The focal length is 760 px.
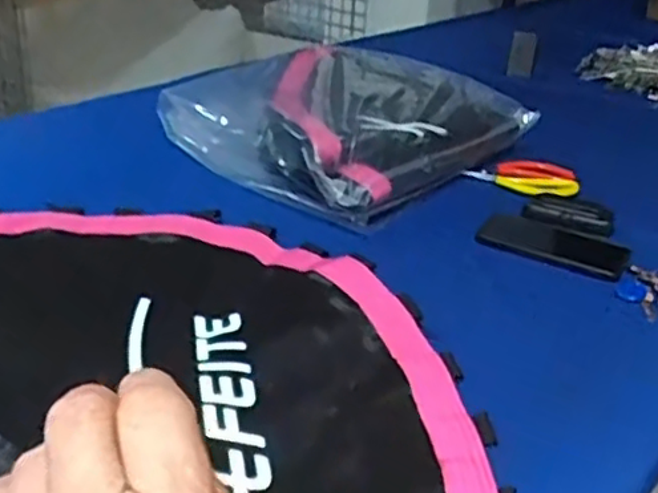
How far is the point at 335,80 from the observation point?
1.087m

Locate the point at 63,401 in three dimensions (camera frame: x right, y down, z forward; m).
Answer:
(-0.082, 0.048, 0.236)

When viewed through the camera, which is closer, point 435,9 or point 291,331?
point 291,331

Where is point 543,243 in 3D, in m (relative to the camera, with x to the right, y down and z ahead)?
(0.253, -0.003, 0.900)

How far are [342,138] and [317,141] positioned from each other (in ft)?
0.147

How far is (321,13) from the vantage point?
2.482 meters

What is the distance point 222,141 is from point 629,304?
55.6 centimetres

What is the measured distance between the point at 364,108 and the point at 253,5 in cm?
181.0

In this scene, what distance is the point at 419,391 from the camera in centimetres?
64.0

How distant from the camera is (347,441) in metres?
0.595

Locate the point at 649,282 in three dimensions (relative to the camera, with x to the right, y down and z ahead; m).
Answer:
(0.355, 0.040, 0.841)

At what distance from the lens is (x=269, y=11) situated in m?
2.603

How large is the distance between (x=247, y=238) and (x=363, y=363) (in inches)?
9.57

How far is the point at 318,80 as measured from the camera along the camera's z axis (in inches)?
42.21

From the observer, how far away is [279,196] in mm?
970

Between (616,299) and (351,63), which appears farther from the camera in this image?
(351,63)

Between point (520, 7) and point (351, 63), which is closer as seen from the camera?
point (351, 63)

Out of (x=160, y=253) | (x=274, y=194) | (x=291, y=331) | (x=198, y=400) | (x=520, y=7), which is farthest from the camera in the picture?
(x=520, y=7)

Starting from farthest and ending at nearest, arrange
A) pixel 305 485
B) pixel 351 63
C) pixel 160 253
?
pixel 351 63 > pixel 160 253 > pixel 305 485

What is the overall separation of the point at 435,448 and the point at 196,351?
23.7 cm

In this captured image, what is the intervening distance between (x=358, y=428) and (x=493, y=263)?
356 millimetres

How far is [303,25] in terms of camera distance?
8.281ft

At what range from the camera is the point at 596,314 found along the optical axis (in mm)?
836
